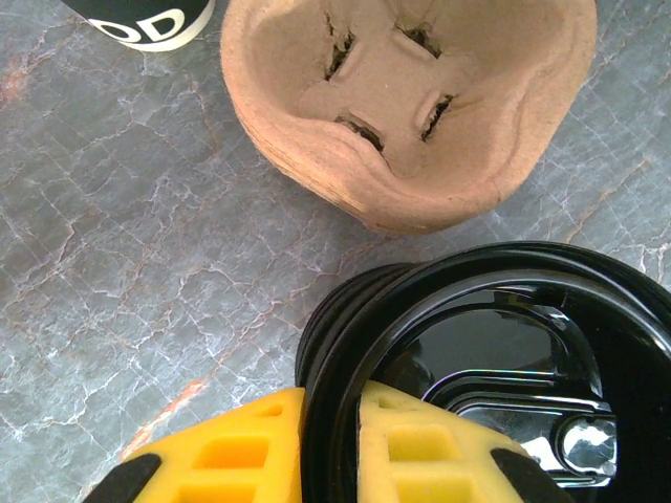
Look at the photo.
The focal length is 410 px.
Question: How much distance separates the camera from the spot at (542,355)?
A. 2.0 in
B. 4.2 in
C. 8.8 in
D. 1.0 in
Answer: B

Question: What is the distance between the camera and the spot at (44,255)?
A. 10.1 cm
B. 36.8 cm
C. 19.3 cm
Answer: C

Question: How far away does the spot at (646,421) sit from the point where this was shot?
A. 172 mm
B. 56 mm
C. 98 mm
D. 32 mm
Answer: C

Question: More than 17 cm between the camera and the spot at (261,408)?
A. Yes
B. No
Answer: B

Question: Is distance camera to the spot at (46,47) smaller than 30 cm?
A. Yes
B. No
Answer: A

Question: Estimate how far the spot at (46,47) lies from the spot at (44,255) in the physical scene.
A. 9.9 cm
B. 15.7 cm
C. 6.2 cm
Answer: A

